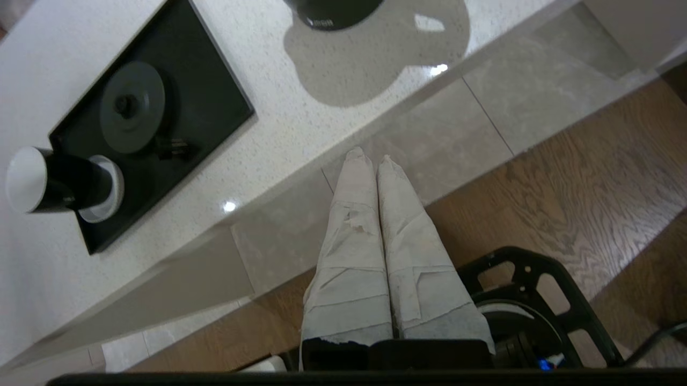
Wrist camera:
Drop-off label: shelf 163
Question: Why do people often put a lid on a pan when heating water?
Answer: A lid keeps heat in, so the water boils sooner.

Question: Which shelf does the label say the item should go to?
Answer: The label says it should go to shelf 163.

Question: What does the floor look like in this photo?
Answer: Part of it is pale tile and part is brown with a wood-grain look.

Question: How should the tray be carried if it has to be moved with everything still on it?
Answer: Hold it by opposite sides and keep it level so nothing slides off.

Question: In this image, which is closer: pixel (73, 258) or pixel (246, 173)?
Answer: pixel (246, 173)

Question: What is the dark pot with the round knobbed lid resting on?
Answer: Tray

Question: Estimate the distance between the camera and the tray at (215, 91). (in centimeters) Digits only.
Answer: 44.3

